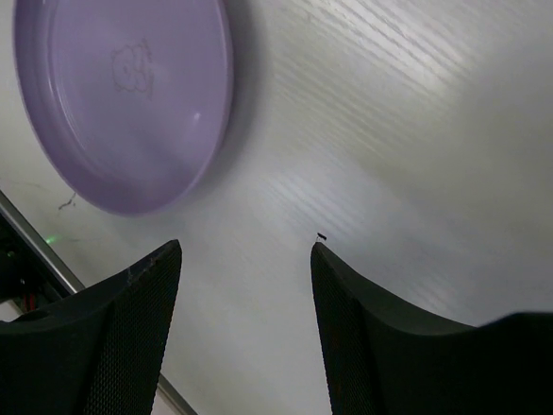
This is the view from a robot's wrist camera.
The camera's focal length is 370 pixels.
Operator: The lavender plate near (124,58): left or right of the hand?
Robot: The answer is left.
Operator: How far off is the lavender plate near (124,58) from whoever took this picture? [m]
Robot: About 0.261 metres.
